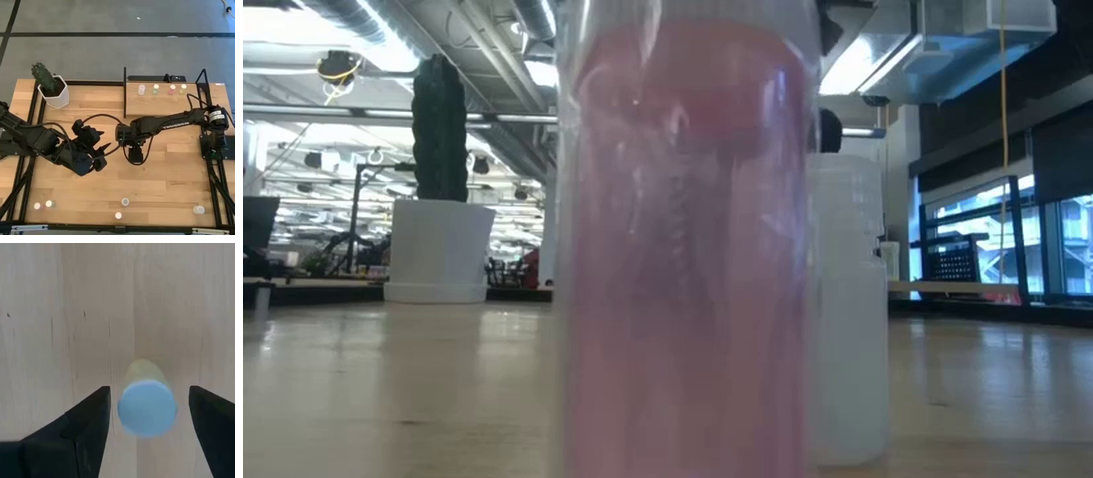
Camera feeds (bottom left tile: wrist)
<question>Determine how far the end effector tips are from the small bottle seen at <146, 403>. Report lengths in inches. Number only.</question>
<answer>0.4</answer>
